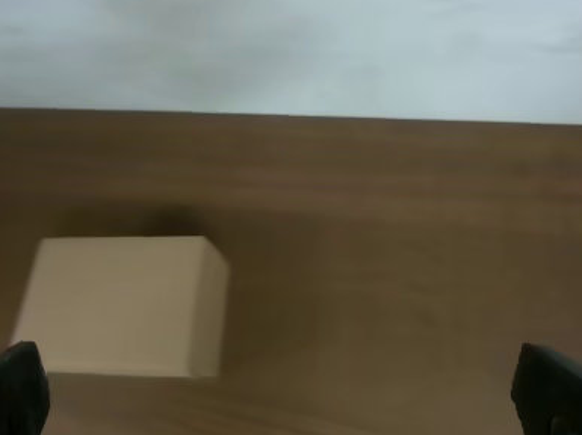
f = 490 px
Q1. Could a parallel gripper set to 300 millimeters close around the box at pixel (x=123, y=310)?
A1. Yes

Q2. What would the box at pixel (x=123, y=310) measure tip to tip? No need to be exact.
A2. 218 millimeters

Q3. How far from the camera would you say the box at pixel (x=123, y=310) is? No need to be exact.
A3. 497 millimeters

